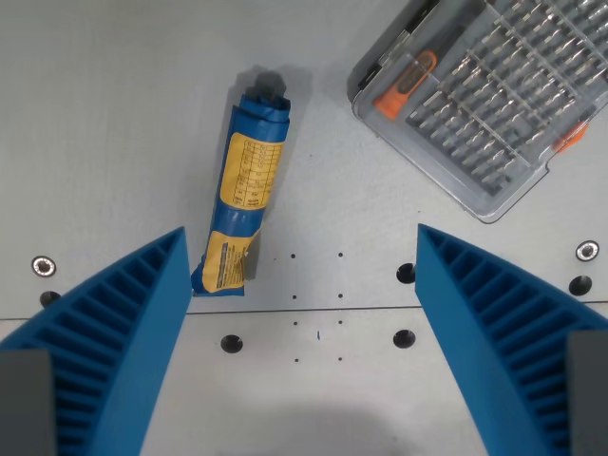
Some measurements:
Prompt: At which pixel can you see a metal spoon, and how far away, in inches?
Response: There isn't a metal spoon in this view.

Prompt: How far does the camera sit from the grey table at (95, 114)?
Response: Roughly 15.1 in from the viewpoint.

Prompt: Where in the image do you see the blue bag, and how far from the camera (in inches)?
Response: (245, 190), 14.8 in

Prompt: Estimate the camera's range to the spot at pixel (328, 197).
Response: It's roughly 16.3 in from the lens.

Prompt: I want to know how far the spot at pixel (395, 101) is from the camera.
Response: The spot at pixel (395, 101) sits about 14.4 in away.

